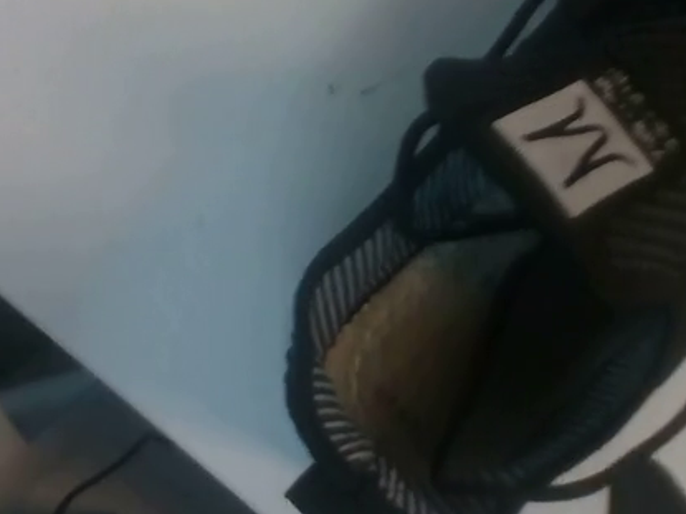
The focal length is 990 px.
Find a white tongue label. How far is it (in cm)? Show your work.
Pixel: (569, 134)
Edge pixels: (558, 91), (619, 192)
Size in pixels = sqrt((619 - 558)^2 + (192 - 91)^2) = 118 px
Real size: about 2.6 cm
Depth = focal length * real size / size in pixels = 990 * 2.6 / 118 = 21.8 cm
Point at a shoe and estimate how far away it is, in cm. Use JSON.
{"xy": [609, 179], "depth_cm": 22.2}
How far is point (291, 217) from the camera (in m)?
0.313
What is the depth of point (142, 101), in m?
0.316
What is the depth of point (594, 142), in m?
0.222
